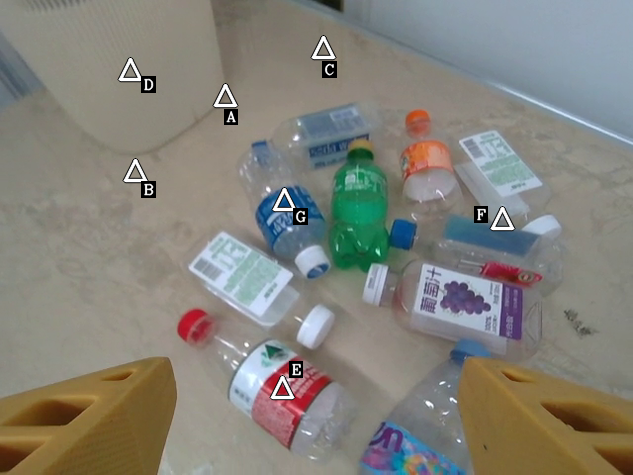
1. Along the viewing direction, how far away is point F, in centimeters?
42.1
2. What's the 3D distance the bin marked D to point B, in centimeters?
13.2
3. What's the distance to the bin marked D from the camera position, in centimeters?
42.9
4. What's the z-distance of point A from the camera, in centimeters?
58.9
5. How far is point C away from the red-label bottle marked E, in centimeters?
55.5
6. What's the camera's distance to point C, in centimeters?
64.6
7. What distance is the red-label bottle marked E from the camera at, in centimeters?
29.1
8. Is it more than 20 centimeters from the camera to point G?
Yes.
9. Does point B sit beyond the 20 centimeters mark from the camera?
Yes.
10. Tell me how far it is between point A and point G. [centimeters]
28.2
